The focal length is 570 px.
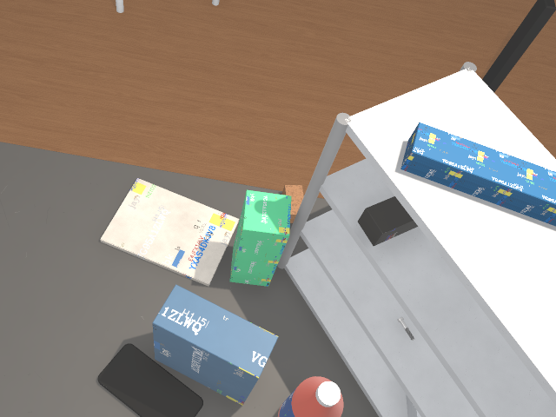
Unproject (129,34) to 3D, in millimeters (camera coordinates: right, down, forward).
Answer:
(-561, -659, 2128)

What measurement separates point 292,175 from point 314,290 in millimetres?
977

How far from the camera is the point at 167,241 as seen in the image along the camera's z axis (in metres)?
0.992

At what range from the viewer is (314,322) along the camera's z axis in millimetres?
975

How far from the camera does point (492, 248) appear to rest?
0.608m

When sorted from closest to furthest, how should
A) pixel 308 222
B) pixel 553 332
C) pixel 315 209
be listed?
pixel 553 332
pixel 308 222
pixel 315 209

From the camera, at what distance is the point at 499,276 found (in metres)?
0.592

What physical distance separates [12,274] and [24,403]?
21.4 centimetres

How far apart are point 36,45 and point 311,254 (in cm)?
152.7

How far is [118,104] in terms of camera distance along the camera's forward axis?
1.958 metres

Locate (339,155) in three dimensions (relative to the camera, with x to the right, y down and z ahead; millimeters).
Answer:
(216, -186, 2010)

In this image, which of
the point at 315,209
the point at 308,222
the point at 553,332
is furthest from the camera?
the point at 315,209

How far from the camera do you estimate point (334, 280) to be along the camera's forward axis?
859 millimetres

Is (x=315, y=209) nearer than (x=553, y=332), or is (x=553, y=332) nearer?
(x=553, y=332)

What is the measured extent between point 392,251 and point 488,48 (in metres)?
1.983

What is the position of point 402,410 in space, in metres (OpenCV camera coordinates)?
(0.200, 0.324, 0.914)

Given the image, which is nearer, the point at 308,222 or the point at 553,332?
the point at 553,332

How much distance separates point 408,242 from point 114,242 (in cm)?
50.7

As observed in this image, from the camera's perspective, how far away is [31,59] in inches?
78.41

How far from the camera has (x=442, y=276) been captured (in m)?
0.737

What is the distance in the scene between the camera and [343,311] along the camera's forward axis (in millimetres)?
980

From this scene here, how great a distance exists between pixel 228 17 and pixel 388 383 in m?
1.734
